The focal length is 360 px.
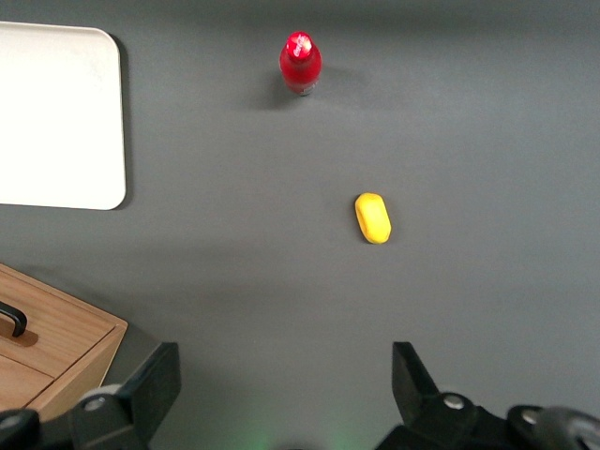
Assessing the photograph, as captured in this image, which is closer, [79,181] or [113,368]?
[79,181]

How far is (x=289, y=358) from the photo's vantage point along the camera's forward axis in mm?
641

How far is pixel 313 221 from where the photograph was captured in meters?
0.587

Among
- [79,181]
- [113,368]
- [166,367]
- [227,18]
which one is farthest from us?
[113,368]

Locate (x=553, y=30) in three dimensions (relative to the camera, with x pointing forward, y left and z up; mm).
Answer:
(528, -367, 288)

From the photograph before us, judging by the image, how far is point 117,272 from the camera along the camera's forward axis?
605 mm

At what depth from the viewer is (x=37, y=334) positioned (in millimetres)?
507

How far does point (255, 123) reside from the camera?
554 mm

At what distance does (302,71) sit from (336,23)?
17.1 cm

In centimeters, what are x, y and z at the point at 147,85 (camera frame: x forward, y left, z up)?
(54.2, 23.7, 21.1)

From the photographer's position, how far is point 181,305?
0.618 metres

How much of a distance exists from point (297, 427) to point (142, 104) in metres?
0.622

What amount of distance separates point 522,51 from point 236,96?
1.420 ft

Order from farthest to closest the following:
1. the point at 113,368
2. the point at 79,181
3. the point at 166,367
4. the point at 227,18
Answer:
the point at 113,368 > the point at 79,181 > the point at 227,18 > the point at 166,367

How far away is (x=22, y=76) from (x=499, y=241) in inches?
31.06

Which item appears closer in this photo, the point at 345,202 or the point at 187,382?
the point at 345,202

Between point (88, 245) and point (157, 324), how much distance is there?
0.176 m

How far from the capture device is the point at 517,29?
52.7 cm

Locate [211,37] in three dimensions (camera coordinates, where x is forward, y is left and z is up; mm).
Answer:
(527, 137, 277)

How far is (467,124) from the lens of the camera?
555mm

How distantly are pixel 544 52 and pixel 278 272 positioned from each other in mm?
529

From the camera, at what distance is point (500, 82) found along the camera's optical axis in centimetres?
54.2

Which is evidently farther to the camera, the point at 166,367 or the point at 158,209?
the point at 158,209
